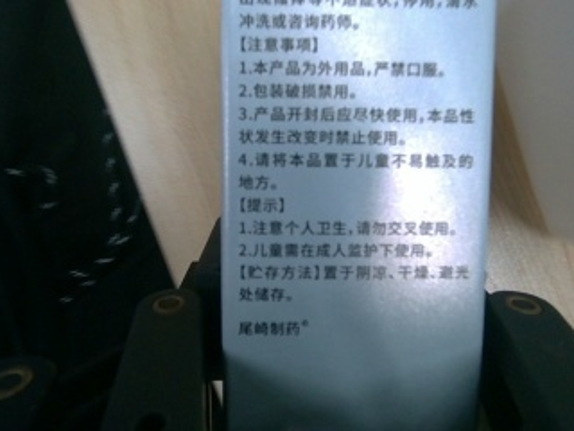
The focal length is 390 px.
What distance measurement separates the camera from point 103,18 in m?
0.16

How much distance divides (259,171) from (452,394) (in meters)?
0.05

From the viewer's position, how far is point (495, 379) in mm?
67

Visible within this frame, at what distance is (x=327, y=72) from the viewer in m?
0.06

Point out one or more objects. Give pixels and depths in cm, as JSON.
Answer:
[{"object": "slim pale blue-grey box", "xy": [356, 180], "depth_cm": 6.3}]

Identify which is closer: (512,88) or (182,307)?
(182,307)

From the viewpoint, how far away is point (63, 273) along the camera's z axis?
212mm

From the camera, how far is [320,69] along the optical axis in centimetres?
6.1

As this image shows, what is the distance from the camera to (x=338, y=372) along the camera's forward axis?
0.215 ft

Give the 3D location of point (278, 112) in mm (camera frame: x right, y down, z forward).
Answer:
(-1, -16, 62)

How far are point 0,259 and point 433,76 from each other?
20.3cm

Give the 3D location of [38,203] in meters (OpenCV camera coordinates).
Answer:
(-0.128, -0.006, 0.199)

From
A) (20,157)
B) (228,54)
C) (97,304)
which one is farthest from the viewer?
(97,304)

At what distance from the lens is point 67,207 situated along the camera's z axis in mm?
213

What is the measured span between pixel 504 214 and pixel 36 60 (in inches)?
9.37

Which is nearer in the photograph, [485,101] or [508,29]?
[485,101]

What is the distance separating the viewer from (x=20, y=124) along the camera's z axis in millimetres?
197
